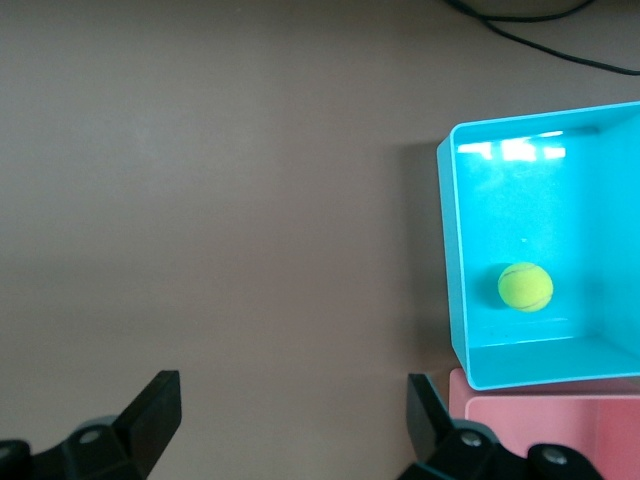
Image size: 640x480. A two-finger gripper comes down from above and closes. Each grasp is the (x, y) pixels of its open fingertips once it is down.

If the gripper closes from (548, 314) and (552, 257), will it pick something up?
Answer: No

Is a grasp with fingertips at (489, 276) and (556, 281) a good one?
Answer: Yes

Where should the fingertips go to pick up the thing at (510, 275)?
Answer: [[506, 313], [537, 257]]

